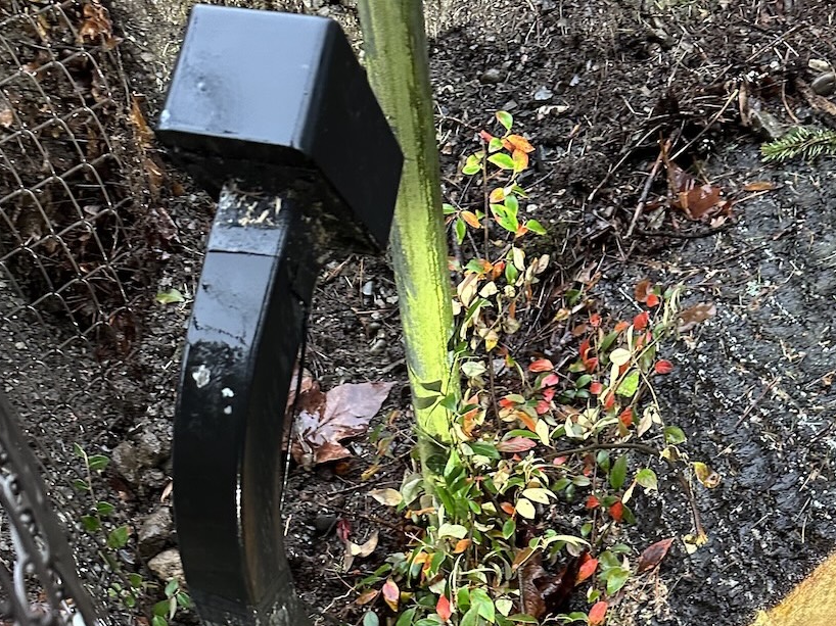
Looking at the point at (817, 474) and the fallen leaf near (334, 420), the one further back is the fallen leaf near (334, 420).
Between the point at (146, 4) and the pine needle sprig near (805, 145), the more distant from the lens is the point at (146, 4).
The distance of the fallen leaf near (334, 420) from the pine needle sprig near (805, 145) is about 0.59 m.
